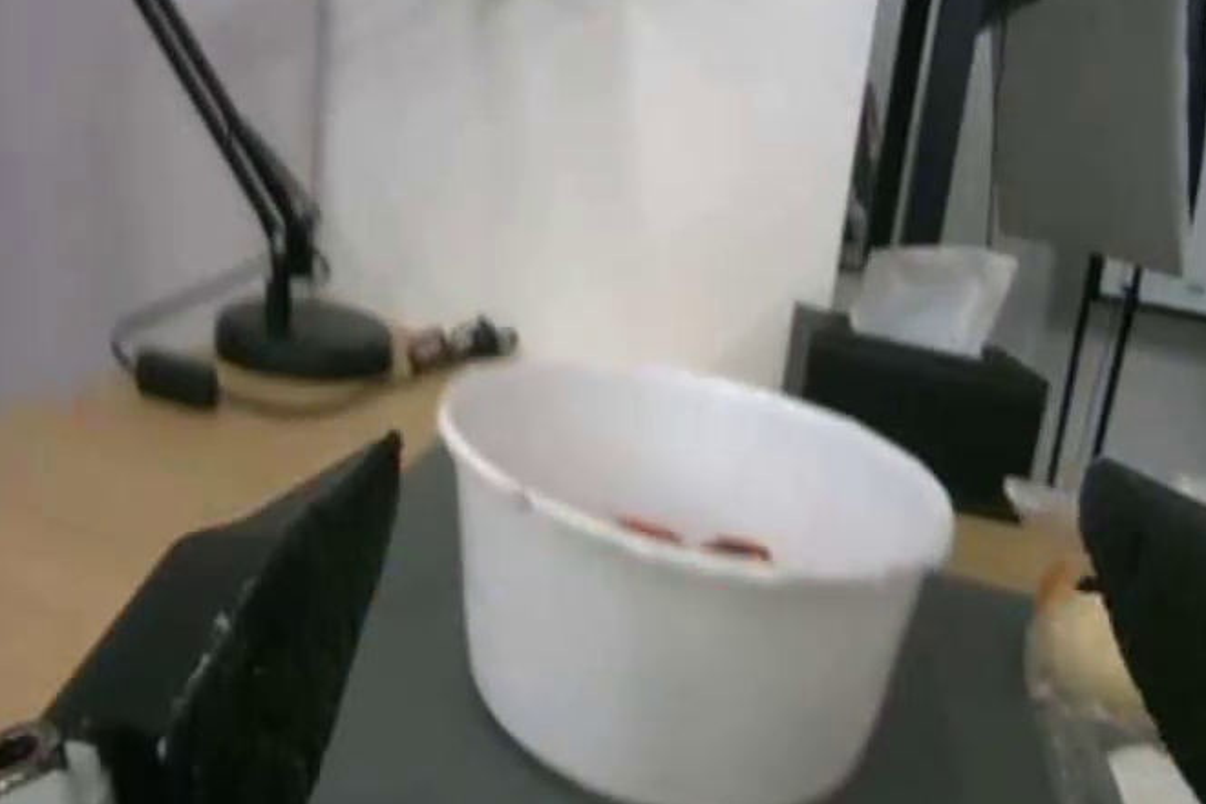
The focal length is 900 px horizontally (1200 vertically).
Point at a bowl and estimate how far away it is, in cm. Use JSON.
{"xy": [686, 677], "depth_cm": 32.3}
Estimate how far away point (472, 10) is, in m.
0.888
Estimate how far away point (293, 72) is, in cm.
89.5
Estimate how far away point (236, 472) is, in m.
0.548
